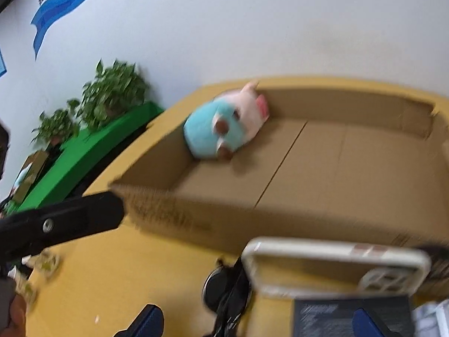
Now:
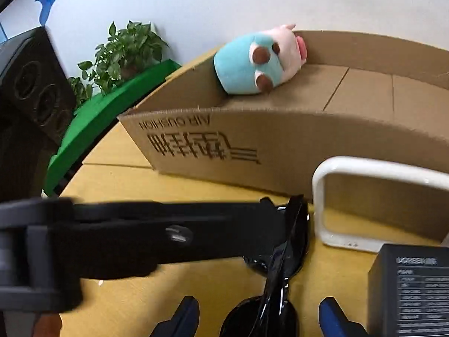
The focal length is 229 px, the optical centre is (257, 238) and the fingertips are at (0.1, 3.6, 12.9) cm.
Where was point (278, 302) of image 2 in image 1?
[223, 335]
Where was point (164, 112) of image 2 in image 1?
[142, 189]
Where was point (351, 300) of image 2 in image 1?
[283, 335]
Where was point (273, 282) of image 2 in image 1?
[222, 323]
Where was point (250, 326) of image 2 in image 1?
out of view
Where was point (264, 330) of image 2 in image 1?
out of view
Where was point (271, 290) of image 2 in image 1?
[219, 326]
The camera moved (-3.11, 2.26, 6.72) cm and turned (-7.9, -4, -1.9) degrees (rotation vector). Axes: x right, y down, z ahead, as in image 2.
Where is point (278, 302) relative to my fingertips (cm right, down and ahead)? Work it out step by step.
Same point in image 1: (223, 335)
Lens distortion: too large to triangulate
Depth by eye ≈ 14.0 cm
Right of the camera ≈ 1.3 cm
Down from the camera ≈ 4.1 cm
From the fingertips = (right, down, depth) - fingertips = (1.3, 4.1, 14.0) - (0.1, 3.6, 12.9) = (1.2, 0.5, 1.1) cm
Is that point where the fingertips would close? maybe
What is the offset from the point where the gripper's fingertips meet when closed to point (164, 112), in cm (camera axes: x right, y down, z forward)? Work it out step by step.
Same point in image 1: (142, 189)
Lens distortion: too large to triangulate
Depth by eye ≈ 16.6 cm
Right of the camera ≈ -8.2 cm
Down from the camera ≈ -11.1 cm
From the fingertips = (right, down, depth) - fingertips = (-8.2, -11.1, 16.6) - (0.1, 3.6, 12.9) = (-8.3, -14.7, 3.7) cm
Is that point where the fingertips would close? no
